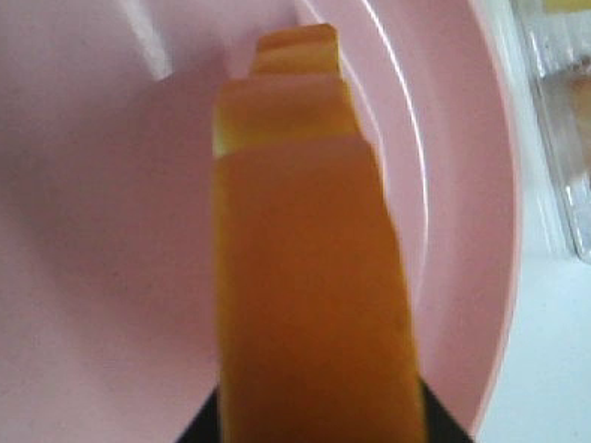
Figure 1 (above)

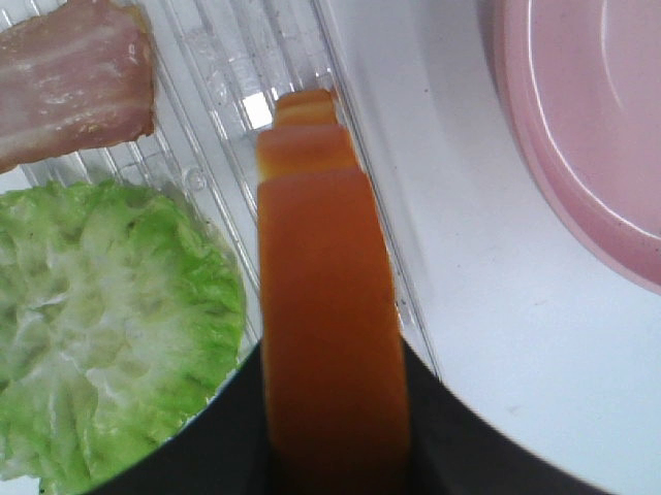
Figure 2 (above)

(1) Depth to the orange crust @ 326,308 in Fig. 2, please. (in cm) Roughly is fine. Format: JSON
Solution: {"value_cm": 7}
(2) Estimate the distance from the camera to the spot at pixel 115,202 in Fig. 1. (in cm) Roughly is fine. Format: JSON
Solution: {"value_cm": 18}
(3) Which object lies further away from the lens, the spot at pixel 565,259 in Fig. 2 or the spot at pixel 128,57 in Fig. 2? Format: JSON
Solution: {"value": "spot at pixel 565,259 in Fig. 2"}
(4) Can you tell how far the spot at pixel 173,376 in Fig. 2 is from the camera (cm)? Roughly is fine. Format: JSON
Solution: {"value_cm": 21}
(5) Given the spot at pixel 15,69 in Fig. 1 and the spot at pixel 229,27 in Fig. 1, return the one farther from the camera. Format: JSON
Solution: {"value": "spot at pixel 229,27 in Fig. 1"}
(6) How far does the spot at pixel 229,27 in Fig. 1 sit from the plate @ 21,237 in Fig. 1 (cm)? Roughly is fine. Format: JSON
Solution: {"value_cm": 7}
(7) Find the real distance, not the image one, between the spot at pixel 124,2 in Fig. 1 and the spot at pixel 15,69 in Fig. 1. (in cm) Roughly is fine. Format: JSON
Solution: {"value_cm": 3}
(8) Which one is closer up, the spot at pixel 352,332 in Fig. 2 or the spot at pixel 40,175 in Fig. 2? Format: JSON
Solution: {"value": "spot at pixel 352,332 in Fig. 2"}
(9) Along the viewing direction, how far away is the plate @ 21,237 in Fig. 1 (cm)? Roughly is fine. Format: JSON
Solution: {"value_cm": 16}
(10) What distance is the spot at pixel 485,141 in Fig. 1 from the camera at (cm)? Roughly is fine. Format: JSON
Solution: {"value_cm": 21}
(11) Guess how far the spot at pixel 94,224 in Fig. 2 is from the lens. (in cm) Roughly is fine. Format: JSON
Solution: {"value_cm": 19}
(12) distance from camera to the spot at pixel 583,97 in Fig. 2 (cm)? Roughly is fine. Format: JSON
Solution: {"value_cm": 18}
